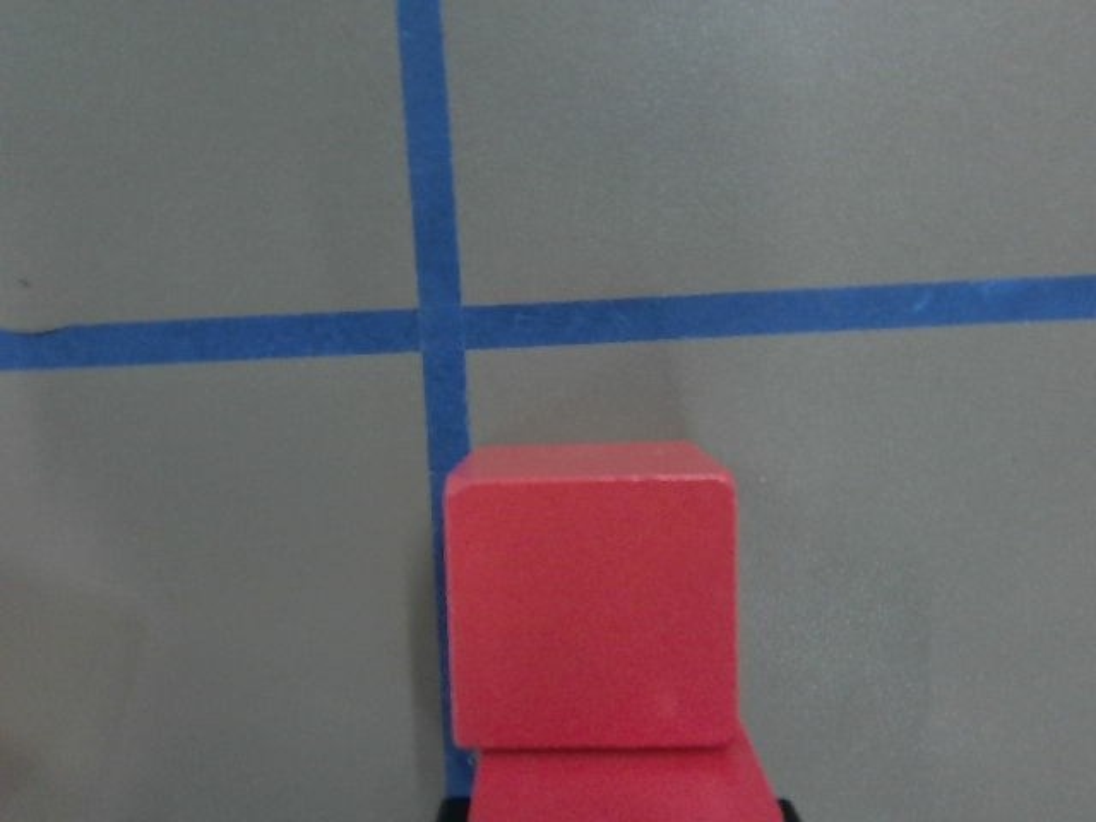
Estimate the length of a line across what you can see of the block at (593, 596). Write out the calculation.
Physical size ≈ 5.0 cm
Edges: (447, 601), (733, 593)
Apparent size = √((733 - 447)² + (601 - 593)²) = 286 px
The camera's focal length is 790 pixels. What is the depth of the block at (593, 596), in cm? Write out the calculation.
Distance = focal length · physical size / apparent size = 790 · 5.0 / 286 = 13.8 cm
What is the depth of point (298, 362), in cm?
18.4
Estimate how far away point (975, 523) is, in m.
0.185
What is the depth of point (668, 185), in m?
0.179
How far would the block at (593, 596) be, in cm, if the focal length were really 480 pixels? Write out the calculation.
Distance = focal length · physical size / apparent size = 480 · 5.0 / 286 = 8.4 cm
